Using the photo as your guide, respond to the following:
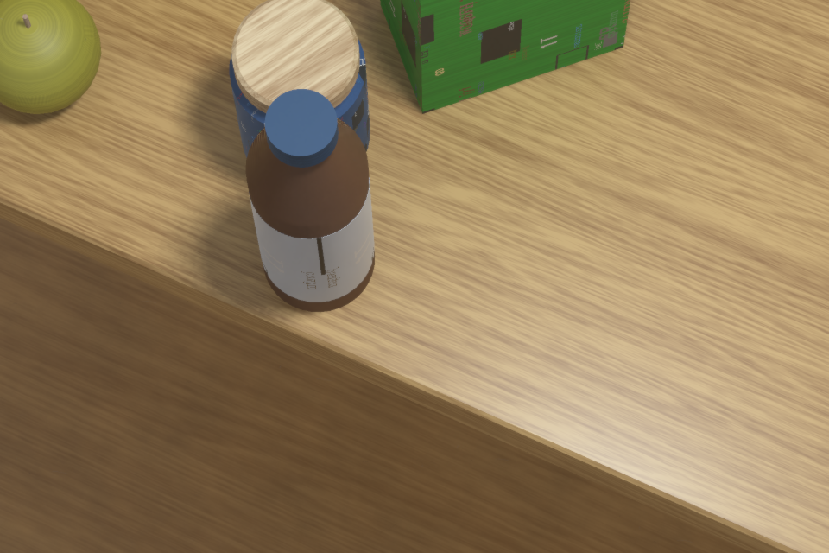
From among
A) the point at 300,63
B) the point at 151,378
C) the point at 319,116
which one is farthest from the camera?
the point at 151,378

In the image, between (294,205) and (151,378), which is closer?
(294,205)

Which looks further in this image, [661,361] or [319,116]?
[661,361]

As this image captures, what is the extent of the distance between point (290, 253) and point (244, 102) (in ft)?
0.239

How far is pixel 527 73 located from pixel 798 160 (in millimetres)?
136

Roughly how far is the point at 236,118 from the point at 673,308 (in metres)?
0.228

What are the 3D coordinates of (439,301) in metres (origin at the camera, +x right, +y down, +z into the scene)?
(0.012, 0.012, 1.281)

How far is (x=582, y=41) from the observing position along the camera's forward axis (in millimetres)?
1297

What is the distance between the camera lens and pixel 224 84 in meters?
1.318

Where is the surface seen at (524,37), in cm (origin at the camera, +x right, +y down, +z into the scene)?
(5.1, -11.1, 126.8)

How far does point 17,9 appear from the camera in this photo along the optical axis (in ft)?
4.175

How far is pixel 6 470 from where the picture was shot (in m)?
2.107

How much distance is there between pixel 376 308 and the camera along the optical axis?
4.200 feet

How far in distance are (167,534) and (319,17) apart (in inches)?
36.94

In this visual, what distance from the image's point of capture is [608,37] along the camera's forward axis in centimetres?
130.3

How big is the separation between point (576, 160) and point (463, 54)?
8.3 cm

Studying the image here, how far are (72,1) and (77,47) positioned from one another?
2.6 cm

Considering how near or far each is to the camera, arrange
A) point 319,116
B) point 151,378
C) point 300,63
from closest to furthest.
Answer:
point 319,116 → point 300,63 → point 151,378

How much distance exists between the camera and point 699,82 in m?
1.316

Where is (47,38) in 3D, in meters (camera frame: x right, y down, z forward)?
(-0.170, -0.110, 1.268)

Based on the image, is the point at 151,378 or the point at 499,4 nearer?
the point at 499,4

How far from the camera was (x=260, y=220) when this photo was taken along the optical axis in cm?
119.4

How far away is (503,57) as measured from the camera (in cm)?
128.1
